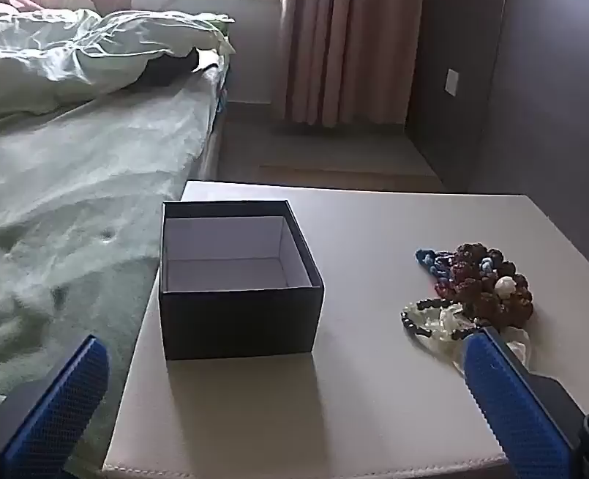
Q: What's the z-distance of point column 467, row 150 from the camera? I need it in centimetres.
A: Approx. 143.3 centimetres.
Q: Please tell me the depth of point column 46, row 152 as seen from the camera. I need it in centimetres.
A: Approx. 55.7 centimetres.
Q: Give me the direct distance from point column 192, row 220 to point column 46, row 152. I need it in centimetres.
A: Approx. 34.4 centimetres.
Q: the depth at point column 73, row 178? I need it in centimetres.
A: Approx. 49.8 centimetres.
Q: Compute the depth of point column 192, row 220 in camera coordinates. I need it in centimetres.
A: Approx. 36.3 centimetres.
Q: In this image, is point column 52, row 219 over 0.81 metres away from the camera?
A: No.
